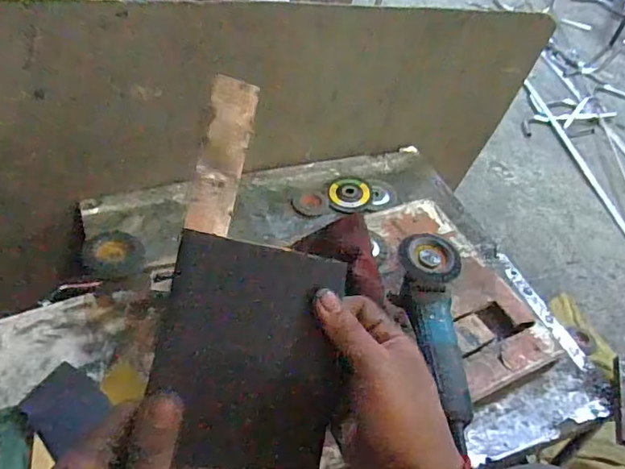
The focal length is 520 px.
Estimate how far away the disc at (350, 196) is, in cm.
96.0
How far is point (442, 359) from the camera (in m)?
0.663
